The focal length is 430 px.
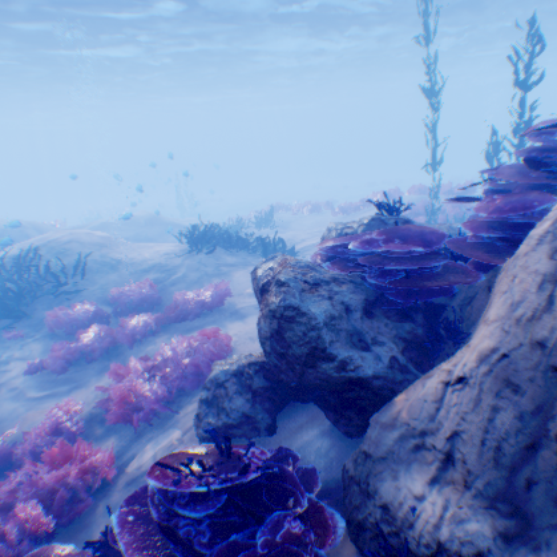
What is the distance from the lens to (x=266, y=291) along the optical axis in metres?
5.28

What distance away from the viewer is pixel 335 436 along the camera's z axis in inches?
180

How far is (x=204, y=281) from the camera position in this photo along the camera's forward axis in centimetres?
1196

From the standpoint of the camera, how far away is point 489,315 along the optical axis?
3350 mm

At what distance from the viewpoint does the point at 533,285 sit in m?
3.17

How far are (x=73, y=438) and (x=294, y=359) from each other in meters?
4.34

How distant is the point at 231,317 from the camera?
10.0 metres

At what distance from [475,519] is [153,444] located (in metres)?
4.36

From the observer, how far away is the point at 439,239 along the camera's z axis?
4865 mm

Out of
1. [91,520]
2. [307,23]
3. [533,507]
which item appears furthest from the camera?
[307,23]

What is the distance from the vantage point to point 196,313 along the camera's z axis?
10179 mm

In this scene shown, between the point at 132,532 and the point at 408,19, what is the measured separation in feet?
105

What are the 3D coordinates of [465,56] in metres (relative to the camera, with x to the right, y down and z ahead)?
(19.38, -22.82, 42.38)

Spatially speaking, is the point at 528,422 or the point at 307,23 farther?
the point at 307,23

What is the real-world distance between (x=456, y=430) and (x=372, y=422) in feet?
2.55

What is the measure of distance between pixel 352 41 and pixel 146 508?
117ft

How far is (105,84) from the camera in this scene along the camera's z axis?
42148 mm

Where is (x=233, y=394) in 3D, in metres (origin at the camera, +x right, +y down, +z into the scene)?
(-0.53, 1.41, 5.26)

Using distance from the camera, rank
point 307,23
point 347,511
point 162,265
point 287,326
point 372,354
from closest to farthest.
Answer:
point 347,511, point 372,354, point 287,326, point 162,265, point 307,23

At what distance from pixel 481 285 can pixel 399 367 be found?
1480 mm

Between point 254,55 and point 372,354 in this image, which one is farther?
point 254,55

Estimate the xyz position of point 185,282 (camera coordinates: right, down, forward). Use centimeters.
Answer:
(-253, 11, 1194)

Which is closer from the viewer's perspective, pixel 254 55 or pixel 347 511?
pixel 347 511
